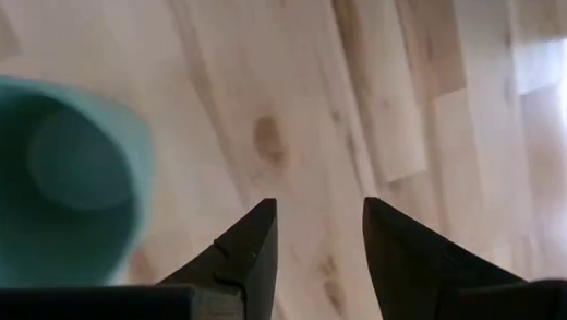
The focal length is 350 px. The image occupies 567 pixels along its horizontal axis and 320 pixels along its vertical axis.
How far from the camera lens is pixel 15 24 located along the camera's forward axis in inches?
7.67

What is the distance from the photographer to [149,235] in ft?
0.762

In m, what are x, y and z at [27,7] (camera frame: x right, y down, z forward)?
(-0.140, -0.084, 0.194)

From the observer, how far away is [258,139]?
0.234 m

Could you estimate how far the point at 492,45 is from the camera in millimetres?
255

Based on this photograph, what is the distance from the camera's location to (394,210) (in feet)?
0.312

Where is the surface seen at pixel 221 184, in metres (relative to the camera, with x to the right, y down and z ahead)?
(-0.040, 0.016, 0.235)

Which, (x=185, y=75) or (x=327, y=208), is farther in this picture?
(x=327, y=208)

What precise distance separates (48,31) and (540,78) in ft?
1.110

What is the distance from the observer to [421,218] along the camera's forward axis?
27.1 cm

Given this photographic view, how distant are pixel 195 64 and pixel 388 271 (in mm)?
175

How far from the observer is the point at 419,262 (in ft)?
0.231

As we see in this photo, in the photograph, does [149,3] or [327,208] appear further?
[327,208]

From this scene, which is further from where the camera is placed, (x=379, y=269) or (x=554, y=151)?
(x=554, y=151)

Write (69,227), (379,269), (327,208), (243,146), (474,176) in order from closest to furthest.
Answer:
(379,269), (69,227), (243,146), (327,208), (474,176)

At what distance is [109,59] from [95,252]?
111 mm

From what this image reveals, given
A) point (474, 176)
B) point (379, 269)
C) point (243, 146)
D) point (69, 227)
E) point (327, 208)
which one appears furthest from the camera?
point (474, 176)

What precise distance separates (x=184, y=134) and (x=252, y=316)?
0.173 meters

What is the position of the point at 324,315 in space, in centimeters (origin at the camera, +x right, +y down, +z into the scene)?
(3.1, 11.7, 27.0)

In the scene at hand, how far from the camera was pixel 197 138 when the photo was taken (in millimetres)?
226

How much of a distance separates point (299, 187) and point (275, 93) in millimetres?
66

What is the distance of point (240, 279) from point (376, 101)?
0.207 metres

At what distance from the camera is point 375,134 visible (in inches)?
9.84
